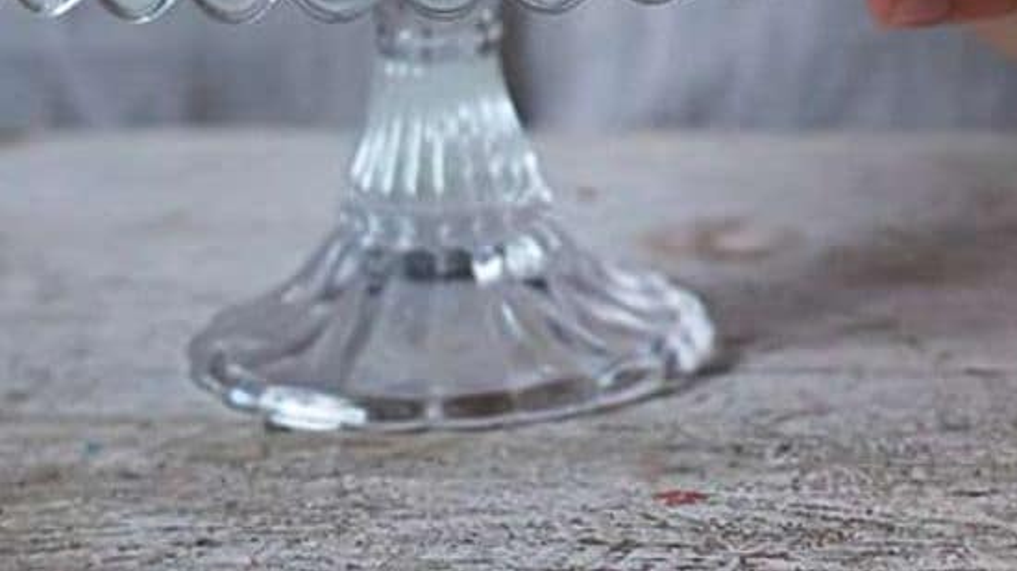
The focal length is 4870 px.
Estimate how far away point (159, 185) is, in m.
1.05
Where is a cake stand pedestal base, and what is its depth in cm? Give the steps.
Location: (450, 270)
Edges: (195, 342), (698, 298)
Apparent size = sqrt((698 - 195)**2 + (342 - 298)**2) = 505 px
Actual size ~ 9.7 cm
Distance from the camera = focal length * actual size / apparent size = 4870 * 9.7 / 505 = 93.5 cm
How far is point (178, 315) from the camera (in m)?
0.96
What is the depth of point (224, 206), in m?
1.04
